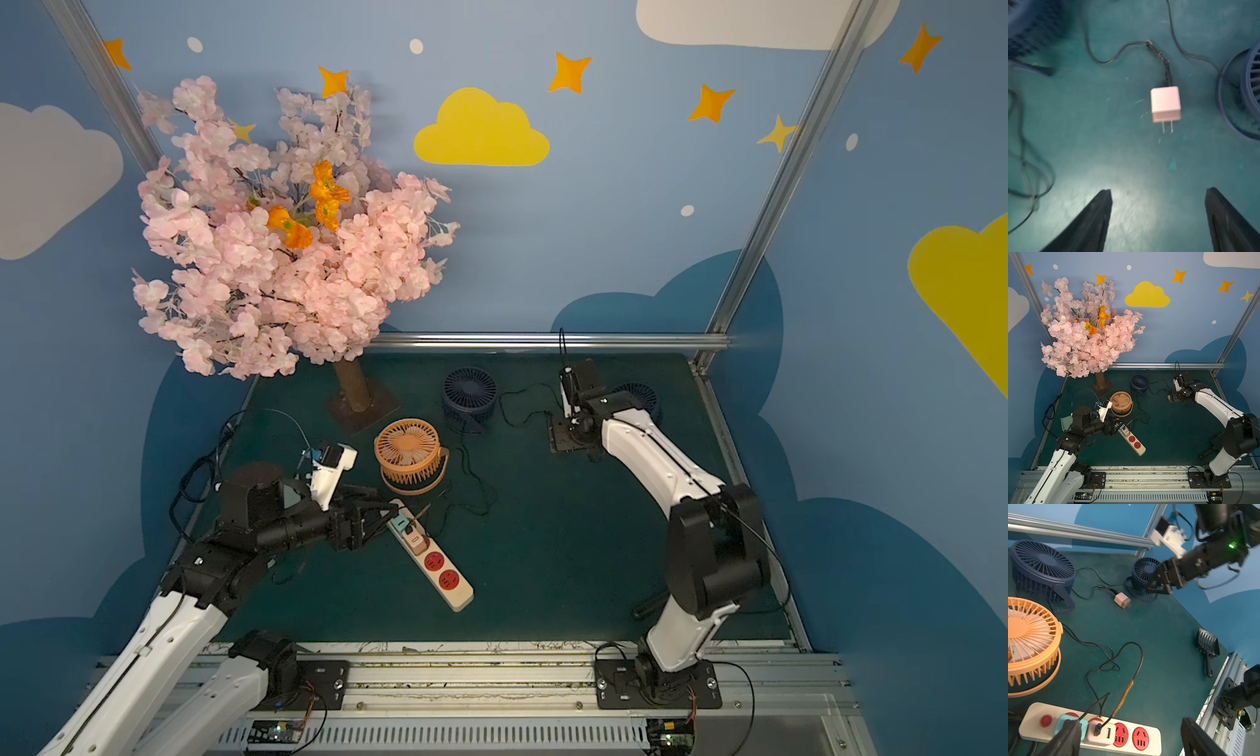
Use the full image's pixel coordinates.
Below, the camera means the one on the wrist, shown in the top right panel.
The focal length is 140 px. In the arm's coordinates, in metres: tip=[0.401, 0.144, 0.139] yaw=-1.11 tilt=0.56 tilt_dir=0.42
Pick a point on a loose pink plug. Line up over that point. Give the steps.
Loose pink plug: pixel (1165, 104)
Spot straight below the gripper: (1156, 162)
Error right in the image ≈ 0.012 m
Error up in the image ≈ 0.081 m
Image right, in the arm's axes = (cos(yaw), sin(yaw)) = (cos(-1.11), sin(-1.11)) = (0.445, -0.896)
Image up, in the arm's axes = (-sin(yaw), cos(yaw)) = (0.896, 0.445)
Move = error right · image right + error up · image up = 0.012 · (0.445, -0.896) + 0.081 · (0.896, 0.445) = (0.078, 0.025) m
New position = tip + move = (0.401, 0.144) + (0.078, 0.025) = (0.479, 0.169) m
Distance to move = √(0.078² + 0.025²) = 0.082 m
Already lined up (within 0.02 m)? 0.082 ≥ 0.02, so no
